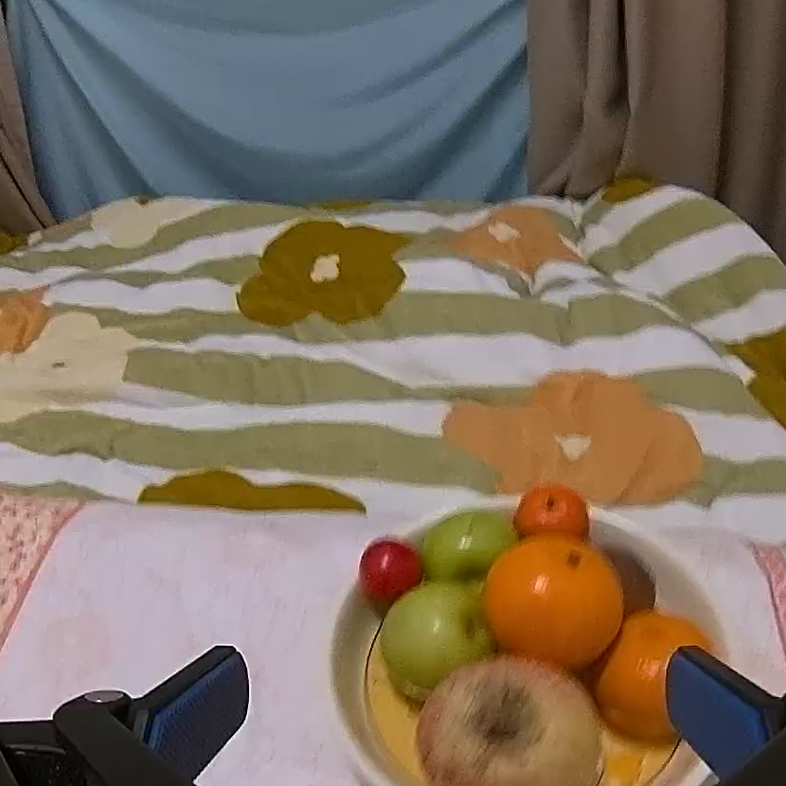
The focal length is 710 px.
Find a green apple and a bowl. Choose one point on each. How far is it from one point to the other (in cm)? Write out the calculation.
Green apple: pixel (433, 630), depth: about 30.7 cm
Bowl: pixel (669, 775), depth: about 28.5 cm
Gap in the image plane: about 12.3 cm
Depth gap = 30.7 - 28.5 = 2.2 cm
Straight-line distance = sqrt(gap in the image plane^2 + depth gap^2) = sqrt(12.3^2 + 2.2^2) = 12.5 cm
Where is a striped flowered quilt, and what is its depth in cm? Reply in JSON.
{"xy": [406, 360], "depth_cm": 85.6}
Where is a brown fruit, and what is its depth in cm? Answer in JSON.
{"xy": [507, 736], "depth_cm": 25.3}
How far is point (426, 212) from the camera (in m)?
1.247
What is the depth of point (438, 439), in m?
0.752
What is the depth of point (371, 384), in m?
0.830
